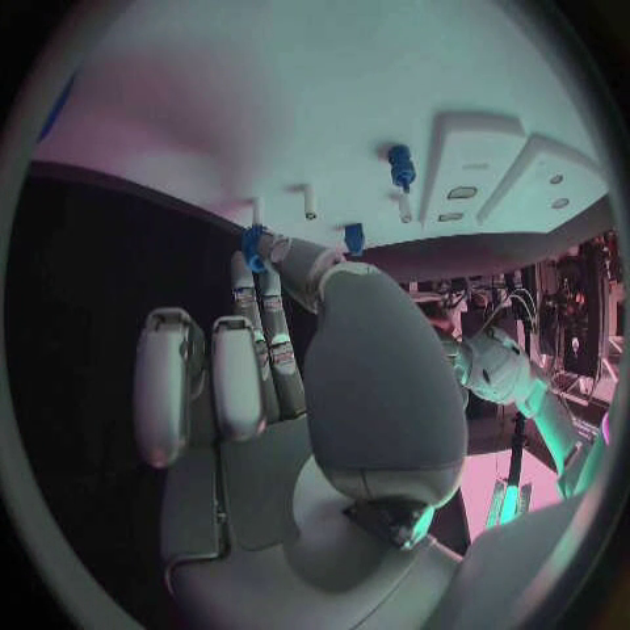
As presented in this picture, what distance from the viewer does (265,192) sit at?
4.42 inches

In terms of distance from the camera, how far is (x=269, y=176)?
9.8 cm

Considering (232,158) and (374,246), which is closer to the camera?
(232,158)

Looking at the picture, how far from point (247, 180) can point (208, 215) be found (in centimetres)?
5.1

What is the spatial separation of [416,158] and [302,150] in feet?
0.225

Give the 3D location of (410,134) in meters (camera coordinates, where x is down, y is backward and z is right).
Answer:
(-0.075, -0.065, 0.052)

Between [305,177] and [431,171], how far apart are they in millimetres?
84

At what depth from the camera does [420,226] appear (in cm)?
16.4

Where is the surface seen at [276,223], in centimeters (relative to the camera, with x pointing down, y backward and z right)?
(-6.9, -15.6, -3.2)

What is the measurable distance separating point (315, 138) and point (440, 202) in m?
0.106

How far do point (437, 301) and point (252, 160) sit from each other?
168.8 centimetres

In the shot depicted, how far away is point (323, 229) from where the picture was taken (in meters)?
0.177

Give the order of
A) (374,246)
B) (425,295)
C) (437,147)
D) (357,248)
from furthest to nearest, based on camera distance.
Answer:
(425,295)
(374,246)
(357,248)
(437,147)

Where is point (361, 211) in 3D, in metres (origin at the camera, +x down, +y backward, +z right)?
(-0.074, -0.145, 0.046)

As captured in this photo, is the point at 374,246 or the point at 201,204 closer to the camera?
the point at 201,204

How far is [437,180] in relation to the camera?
3.37 inches

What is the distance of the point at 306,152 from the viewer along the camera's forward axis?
0.271 ft

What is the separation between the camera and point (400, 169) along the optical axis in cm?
7.8

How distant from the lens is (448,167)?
0.237ft

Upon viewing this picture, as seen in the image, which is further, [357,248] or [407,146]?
[357,248]

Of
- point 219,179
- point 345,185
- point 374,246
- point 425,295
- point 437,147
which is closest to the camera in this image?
point 437,147

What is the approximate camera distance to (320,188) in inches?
4.49

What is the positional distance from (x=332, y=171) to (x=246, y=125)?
0.058m
